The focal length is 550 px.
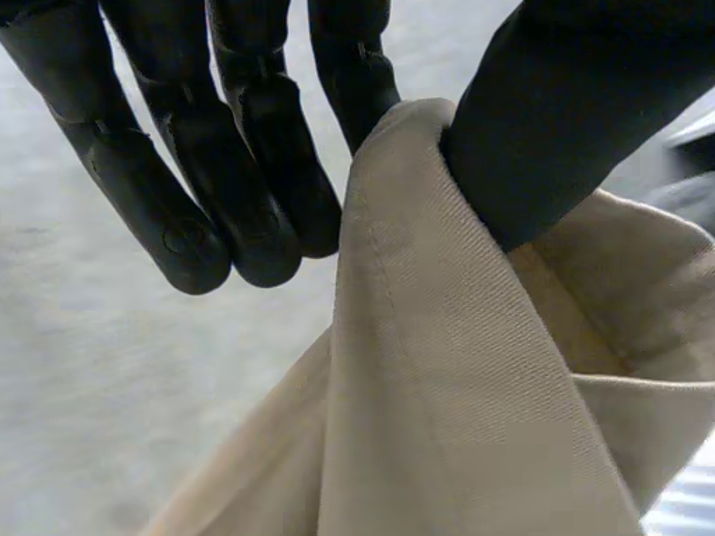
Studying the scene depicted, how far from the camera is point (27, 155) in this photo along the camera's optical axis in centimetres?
57.7

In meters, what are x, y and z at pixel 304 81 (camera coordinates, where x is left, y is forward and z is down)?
(0.080, 0.828, -0.279)

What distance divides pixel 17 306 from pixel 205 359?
0.211 meters

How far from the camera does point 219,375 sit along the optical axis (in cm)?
65.8

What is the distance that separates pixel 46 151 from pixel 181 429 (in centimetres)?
34.8

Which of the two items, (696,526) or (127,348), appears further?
(127,348)

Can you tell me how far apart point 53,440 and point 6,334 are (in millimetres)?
119

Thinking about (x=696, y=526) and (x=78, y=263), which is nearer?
(x=696, y=526)

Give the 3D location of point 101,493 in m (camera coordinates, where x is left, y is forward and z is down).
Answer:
(0.273, 0.555, 0.240)

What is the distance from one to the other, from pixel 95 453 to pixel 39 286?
188 millimetres

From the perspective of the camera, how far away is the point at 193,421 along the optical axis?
24.72 inches

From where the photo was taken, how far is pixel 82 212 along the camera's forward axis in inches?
23.60

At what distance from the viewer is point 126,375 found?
0.593 m

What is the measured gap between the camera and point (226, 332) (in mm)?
674

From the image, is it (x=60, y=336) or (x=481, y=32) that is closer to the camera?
(x=60, y=336)

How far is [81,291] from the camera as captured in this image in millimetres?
582

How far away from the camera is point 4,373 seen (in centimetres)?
52.5
